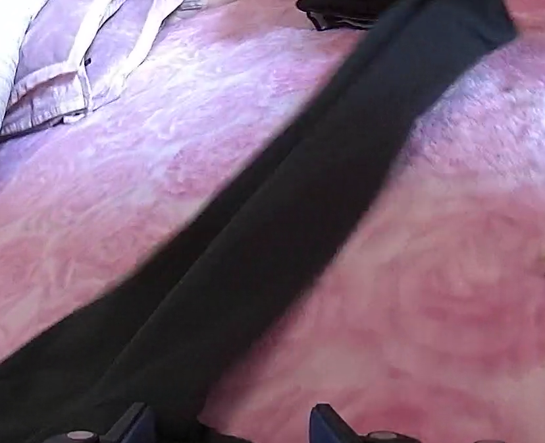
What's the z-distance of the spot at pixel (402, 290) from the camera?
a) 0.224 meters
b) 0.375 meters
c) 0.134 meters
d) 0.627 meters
a

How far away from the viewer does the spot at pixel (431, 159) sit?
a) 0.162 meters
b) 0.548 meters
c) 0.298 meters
c

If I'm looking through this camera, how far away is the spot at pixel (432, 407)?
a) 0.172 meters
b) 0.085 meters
a

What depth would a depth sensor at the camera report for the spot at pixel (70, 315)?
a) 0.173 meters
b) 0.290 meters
b

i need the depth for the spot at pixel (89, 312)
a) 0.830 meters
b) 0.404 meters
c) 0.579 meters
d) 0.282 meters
d

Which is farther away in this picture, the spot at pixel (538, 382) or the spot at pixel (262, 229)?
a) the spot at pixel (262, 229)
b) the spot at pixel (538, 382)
a

